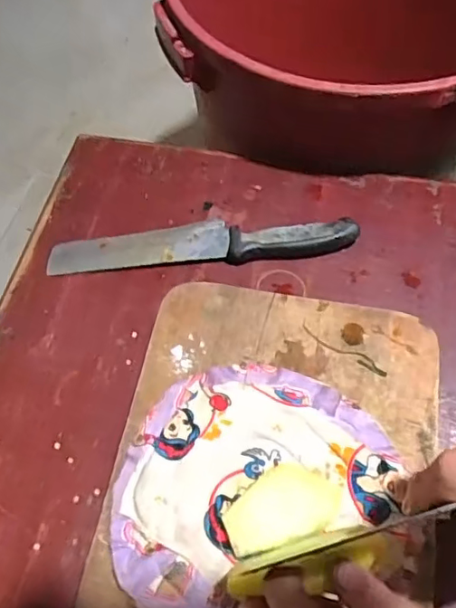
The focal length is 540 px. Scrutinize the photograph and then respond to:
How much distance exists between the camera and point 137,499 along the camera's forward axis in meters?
0.40

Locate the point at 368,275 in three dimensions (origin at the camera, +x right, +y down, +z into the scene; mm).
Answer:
(133, -27, 511)

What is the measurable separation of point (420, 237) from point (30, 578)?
1.455 ft

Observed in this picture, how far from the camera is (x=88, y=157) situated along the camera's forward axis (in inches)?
23.28

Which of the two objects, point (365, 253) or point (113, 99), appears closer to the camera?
point (365, 253)

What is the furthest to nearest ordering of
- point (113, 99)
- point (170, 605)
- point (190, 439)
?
point (113, 99) → point (190, 439) → point (170, 605)

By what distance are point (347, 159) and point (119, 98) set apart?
0.86 meters

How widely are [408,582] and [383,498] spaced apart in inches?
2.12

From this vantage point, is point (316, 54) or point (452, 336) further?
point (316, 54)

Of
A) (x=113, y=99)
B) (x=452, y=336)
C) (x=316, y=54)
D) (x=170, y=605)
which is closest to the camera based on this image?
(x=170, y=605)

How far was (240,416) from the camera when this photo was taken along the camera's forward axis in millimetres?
419

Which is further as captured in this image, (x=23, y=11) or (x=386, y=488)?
(x=23, y=11)

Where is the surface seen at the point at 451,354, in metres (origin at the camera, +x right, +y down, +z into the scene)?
(0.195, 0.044, 0.472)

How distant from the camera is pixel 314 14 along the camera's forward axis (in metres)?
0.92

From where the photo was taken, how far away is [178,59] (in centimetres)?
55.5

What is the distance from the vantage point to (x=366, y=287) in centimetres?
50.6

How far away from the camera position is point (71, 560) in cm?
41.1

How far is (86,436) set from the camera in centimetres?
45.2

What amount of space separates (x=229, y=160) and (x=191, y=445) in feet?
1.03

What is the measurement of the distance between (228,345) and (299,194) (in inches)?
7.58

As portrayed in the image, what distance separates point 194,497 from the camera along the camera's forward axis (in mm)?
392

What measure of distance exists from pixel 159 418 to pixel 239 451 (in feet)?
0.22

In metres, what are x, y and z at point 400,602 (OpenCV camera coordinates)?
(0.093, 0.161, 0.298)
